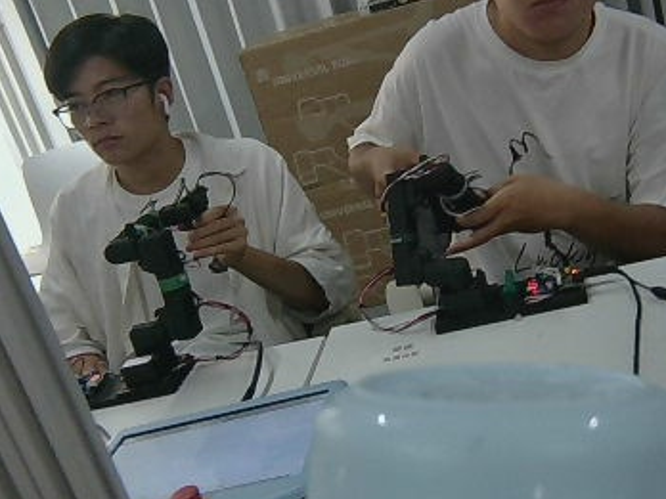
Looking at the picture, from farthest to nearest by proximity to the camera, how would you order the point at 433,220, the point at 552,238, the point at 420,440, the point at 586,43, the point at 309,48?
the point at 309,48 > the point at 552,238 > the point at 586,43 > the point at 433,220 > the point at 420,440

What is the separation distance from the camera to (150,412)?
45.90 inches

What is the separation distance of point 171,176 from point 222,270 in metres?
0.18

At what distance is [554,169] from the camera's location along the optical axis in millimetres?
1374

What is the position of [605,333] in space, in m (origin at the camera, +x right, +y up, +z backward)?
(0.310, -0.096, -0.989)

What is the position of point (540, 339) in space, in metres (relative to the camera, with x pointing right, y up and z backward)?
(0.243, -0.106, -1.028)

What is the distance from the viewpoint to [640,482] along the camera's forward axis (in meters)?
0.11

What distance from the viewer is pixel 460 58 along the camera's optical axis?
137.1cm

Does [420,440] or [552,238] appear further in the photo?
[552,238]

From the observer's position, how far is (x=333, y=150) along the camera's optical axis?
290.2cm

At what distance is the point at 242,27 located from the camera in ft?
10.69

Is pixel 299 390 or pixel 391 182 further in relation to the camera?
pixel 391 182

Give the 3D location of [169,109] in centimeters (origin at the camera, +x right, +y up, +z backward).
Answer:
(-27.3, 23.6, -153.7)

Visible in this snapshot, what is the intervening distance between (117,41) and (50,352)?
1056 mm

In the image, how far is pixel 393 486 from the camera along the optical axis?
0.12 m

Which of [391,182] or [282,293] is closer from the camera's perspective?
[391,182]

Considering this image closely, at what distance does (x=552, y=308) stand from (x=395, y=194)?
0.27 metres

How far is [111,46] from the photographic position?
143.6 centimetres

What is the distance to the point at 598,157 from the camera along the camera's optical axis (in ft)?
4.48

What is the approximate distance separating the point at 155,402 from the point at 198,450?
8.70 inches

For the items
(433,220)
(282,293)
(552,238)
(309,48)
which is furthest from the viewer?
(309,48)

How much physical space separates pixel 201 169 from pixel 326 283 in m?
0.29

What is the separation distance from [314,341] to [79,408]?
2.428 feet
